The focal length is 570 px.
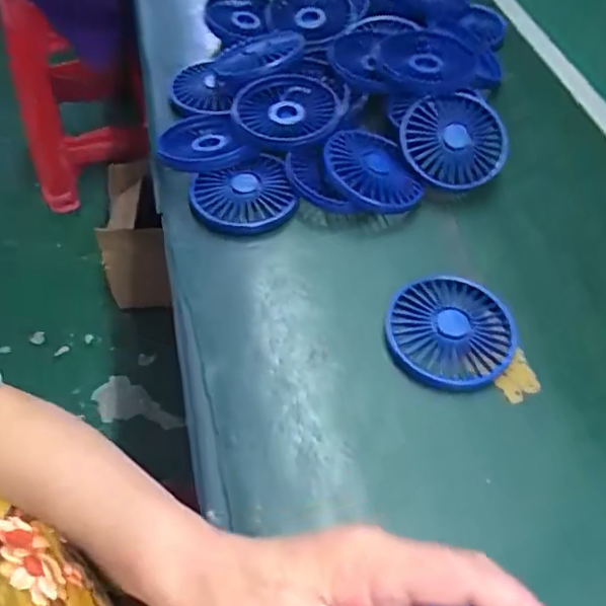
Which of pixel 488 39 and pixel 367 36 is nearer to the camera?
pixel 367 36

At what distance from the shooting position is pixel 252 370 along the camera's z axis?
1.261 ft

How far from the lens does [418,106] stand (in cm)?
49.0

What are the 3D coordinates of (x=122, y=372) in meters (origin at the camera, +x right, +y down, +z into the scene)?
(-0.371, 0.143, 1.168)

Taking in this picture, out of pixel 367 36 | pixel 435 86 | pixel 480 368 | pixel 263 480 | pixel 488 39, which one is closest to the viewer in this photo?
pixel 263 480

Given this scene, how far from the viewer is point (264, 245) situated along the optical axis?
1.460ft

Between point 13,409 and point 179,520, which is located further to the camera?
point 13,409

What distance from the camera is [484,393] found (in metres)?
0.37

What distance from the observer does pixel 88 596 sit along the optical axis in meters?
0.23

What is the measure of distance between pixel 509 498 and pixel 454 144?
0.28m

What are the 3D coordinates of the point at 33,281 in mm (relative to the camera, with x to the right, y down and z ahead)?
(-675, -55, 1429)

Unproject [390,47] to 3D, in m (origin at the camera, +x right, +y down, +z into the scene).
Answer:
(0.080, -0.233, 0.518)

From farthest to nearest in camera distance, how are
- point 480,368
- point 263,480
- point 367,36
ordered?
1. point 367,36
2. point 480,368
3. point 263,480

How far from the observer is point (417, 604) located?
0.20 meters

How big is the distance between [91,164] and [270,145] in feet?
3.31

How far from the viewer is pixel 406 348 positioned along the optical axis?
0.38 m

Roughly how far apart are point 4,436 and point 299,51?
1.381 feet

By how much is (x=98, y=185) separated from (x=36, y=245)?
0.703ft

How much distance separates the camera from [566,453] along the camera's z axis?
1.179ft

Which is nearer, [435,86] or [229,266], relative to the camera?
[229,266]

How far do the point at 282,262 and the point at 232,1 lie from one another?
345 millimetres

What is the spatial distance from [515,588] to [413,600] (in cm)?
3.5

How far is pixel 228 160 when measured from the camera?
466 mm
